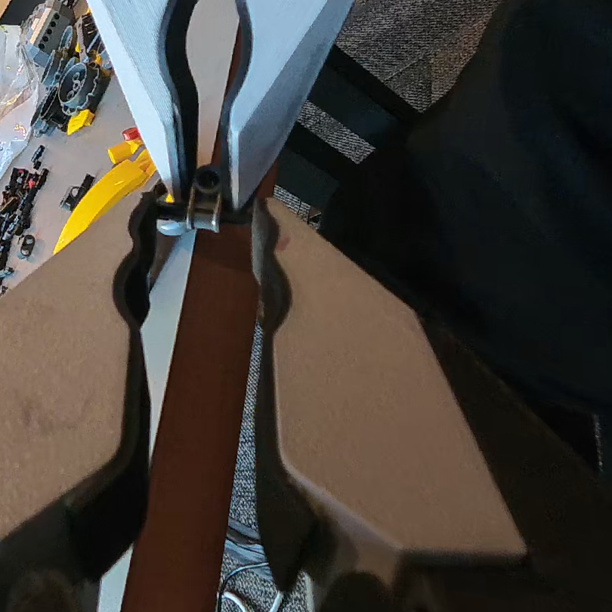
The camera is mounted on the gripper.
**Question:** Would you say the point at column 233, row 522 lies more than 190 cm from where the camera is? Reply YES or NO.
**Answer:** NO.

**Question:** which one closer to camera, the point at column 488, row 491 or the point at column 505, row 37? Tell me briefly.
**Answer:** The closer one is the point at column 488, row 491.

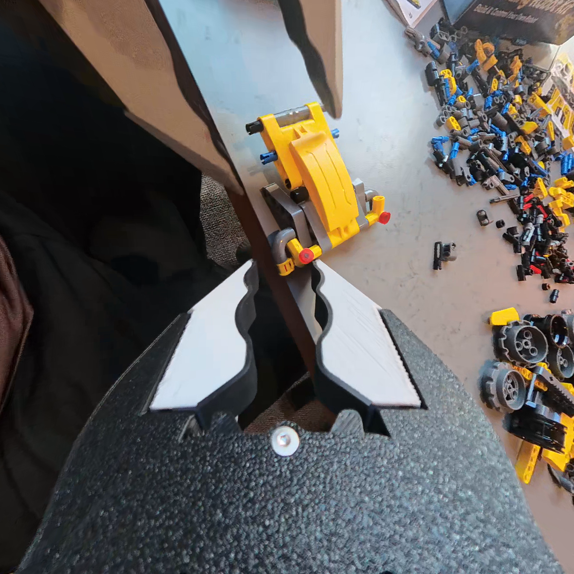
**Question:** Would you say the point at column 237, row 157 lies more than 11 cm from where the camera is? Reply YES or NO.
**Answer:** YES.

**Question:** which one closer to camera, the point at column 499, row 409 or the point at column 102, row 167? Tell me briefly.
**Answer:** The closer one is the point at column 499, row 409.

